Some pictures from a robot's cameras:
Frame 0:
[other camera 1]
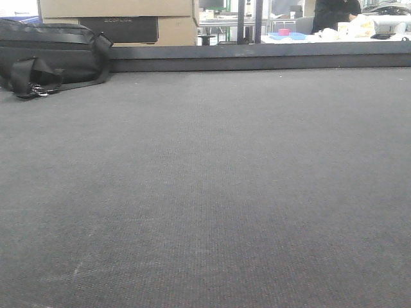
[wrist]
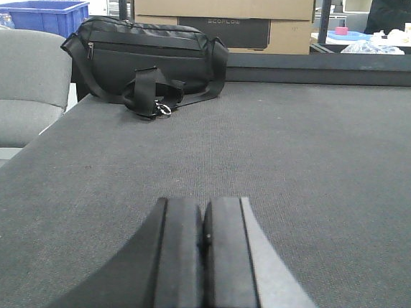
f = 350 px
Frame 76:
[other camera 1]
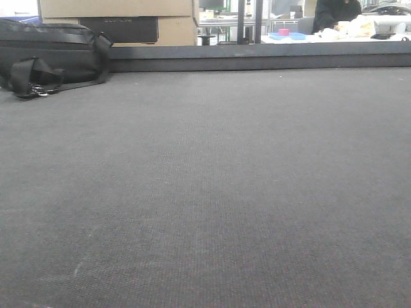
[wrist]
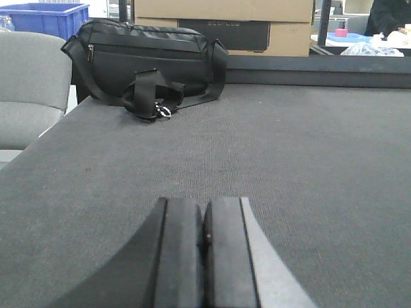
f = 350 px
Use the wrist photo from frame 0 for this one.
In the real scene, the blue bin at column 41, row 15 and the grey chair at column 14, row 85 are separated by 14.4 inches, point to point.
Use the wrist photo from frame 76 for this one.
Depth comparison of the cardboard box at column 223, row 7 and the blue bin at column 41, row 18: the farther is the blue bin.
